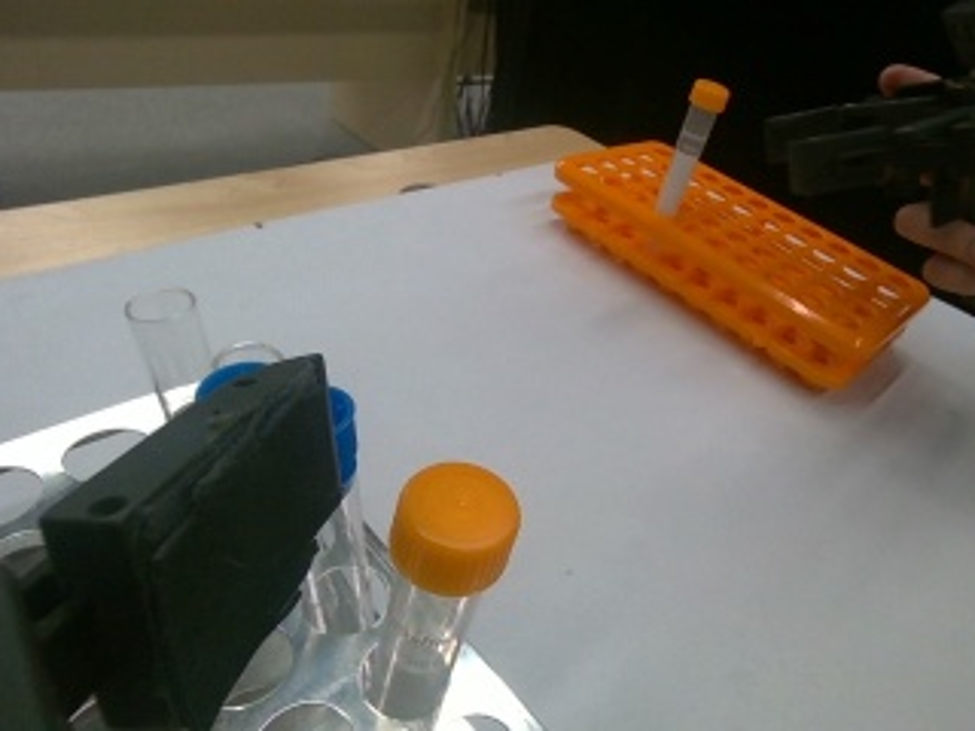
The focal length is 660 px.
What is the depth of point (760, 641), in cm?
25.2
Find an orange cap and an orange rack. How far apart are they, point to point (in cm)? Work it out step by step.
Orange cap: at (455, 528), depth ≈ 10.5 cm
Orange rack: at (808, 296), depth ≈ 38.7 cm
Difference in the image plane ≈ 16.4 cm
Depth difference = 38.7 − 10.5 = 28.2 cm
Straight-line distance = √(difference in the image plane² + depth difference²) = √(16.4² + 28.2²) = 32.6 cm
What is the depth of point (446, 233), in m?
0.439
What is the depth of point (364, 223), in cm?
42.3
